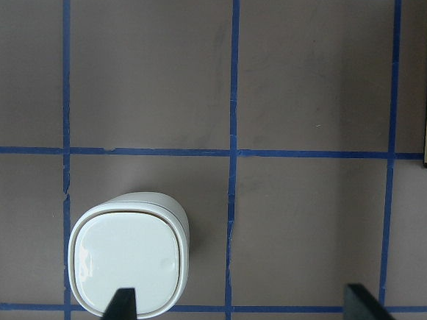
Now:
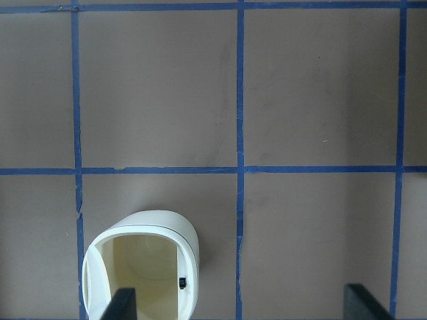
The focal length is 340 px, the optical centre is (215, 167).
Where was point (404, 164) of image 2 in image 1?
[396, 151]
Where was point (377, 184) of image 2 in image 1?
[369, 170]
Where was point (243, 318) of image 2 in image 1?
[232, 304]
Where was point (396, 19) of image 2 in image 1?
[391, 6]
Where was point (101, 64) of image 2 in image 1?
[93, 41]
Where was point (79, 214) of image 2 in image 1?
[66, 195]
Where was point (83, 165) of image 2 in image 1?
[71, 145]
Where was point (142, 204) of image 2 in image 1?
[130, 187]
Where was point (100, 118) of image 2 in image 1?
[90, 96]
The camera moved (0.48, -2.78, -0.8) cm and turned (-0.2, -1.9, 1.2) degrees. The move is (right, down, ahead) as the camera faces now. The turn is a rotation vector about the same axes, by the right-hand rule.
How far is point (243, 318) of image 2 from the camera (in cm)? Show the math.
Same point in image 1: (232, 304)
Lens distortion: small
With the camera's turn undone = (232, 304) rotated by (0.2, 1.9, -1.2) degrees = (246, 302)
Disparity in y = 302 − 318 = -16 px
Pixels from centre = 302 − 167 = 135 px
Depth = (focal length × move down − pixels from centre × move ahead) ÷ disparity = (340 × (-2.78) − 135 × (-0.8)) ÷ (-16) = (-945.2 − (-108)) ÷ (-16) = -837.2 ÷ (-16) = 52.3 cm
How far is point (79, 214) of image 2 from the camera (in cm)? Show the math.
Same point in image 1: (66, 195)
Lens distortion: small
With the camera's turn undone = (66, 195) rotated by (0.2, 1.9, -1.2) degrees = (80, 196)
Disparity in y = 196 − 214 = -18 px
Pixels from centre = 196 − 167 = 29 px
Depth = (focal length × move down − pixels from centre × move ahead) ÷ disparity = (340 × (-2.78) − 29 × (-0.8)) ÷ (-18) = (-945.2 − (-23.2)) ÷ (-18) = -922 ÷ (-18) = 51.2 cm
